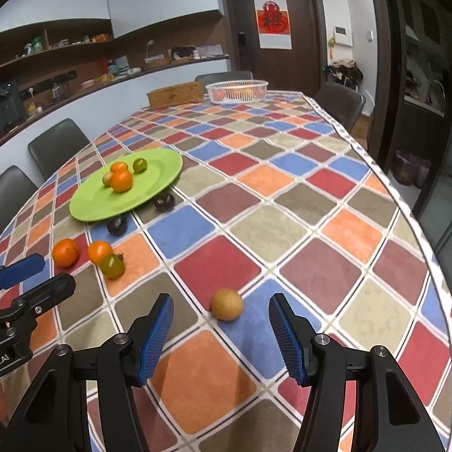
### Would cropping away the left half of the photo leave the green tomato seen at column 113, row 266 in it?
no

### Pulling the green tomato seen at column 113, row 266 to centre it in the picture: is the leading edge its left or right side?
right

